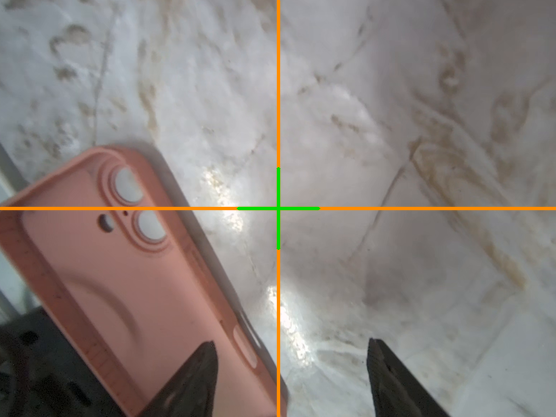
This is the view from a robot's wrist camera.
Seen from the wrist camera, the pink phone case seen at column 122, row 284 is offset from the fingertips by 7.8 cm to the left.
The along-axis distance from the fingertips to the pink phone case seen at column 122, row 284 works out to 2.7 cm.
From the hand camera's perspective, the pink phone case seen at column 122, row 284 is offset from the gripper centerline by 1.3 cm up.
